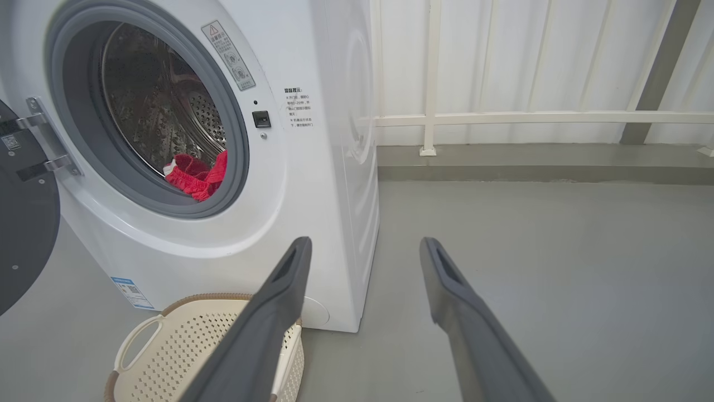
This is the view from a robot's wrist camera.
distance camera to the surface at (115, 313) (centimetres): 66.7
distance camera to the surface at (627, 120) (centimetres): 95.1
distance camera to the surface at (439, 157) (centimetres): 108.8
